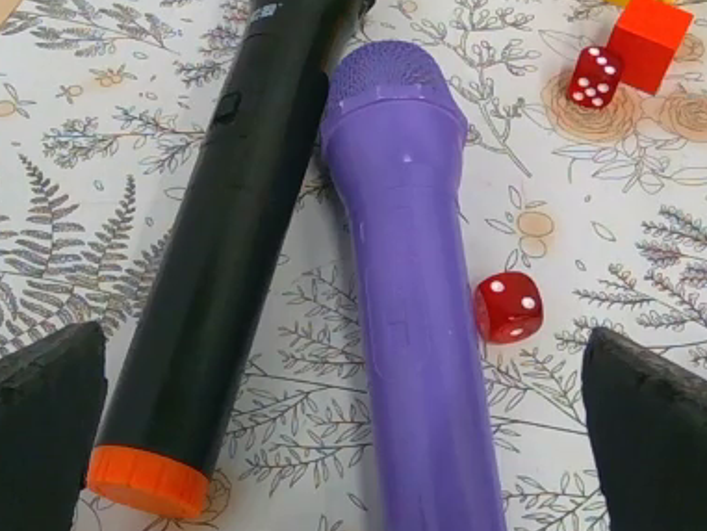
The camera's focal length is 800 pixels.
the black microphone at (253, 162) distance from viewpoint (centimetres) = 25.2
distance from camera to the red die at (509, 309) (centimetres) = 24.8
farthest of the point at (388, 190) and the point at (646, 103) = point at (646, 103)
